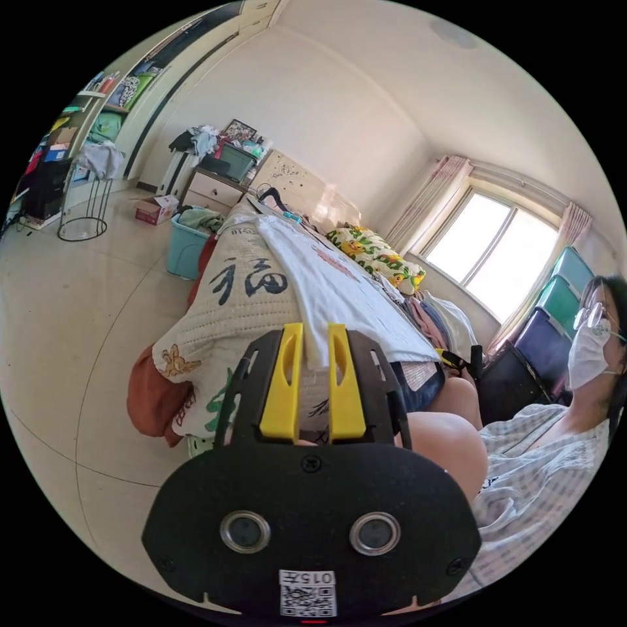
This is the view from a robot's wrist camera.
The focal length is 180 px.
**Please report the distance between the lens and the surface at (x=466, y=335). Use a full sentence.**
The camera is separated from the surface at (x=466, y=335) by 748 millimetres.

**Estimate the extra distance from the camera to the surface at (x=169, y=208) compared with the surface at (x=371, y=396). Use a full sentence.**
How much farther the surface at (x=169, y=208) is than the surface at (x=371, y=396) from the camera: 1079 millimetres.

**does the surface at (x=185, y=270) sit further than 1400 millimetres away from the lens**
No.

**is the surface at (x=326, y=461) nearer to camera compared to the surface at (x=353, y=157)**
Yes.

**What's the depth of the surface at (x=281, y=392) in this frame? Use a full sentence.**
Measured from the camera, the surface at (x=281, y=392) is 74 millimetres away.

**What is the true 3D distance from the surface at (x=281, y=392) to the surface at (x=371, y=396)? Use a full sentence.**
The direct distance between the surface at (x=281, y=392) and the surface at (x=371, y=396) works out to 38 millimetres.

